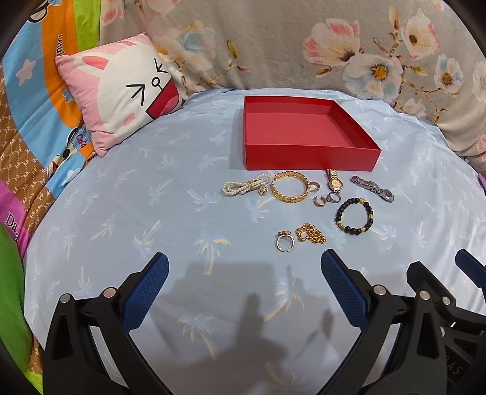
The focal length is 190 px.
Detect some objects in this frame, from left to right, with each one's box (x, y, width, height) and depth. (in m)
1. pearl necklace: [221, 174, 49, 23]; 0.267 m
2. red box: [244, 96, 137, 75]; 0.379 m
3. gold bangle: [270, 171, 50, 32]; 0.269 m
4. gold wristwatch: [326, 169, 17, 25]; 0.261 m
5. black bead bracelet: [335, 198, 39, 37]; 0.206 m

